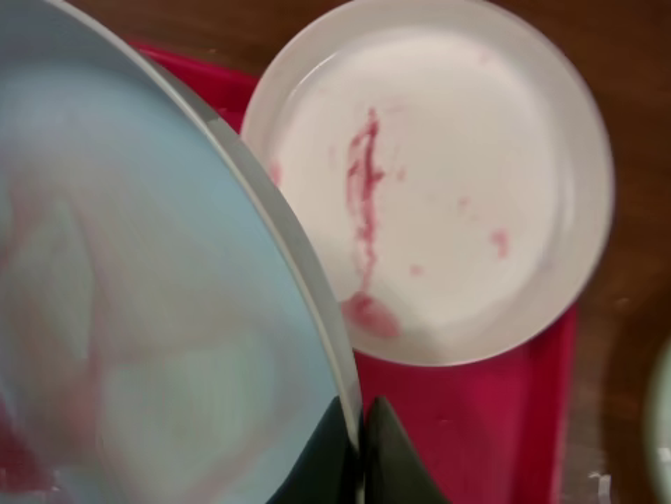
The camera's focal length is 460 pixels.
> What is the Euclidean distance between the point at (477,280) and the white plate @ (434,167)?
63 mm
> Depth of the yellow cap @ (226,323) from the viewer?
I can't spot any yellow cap.
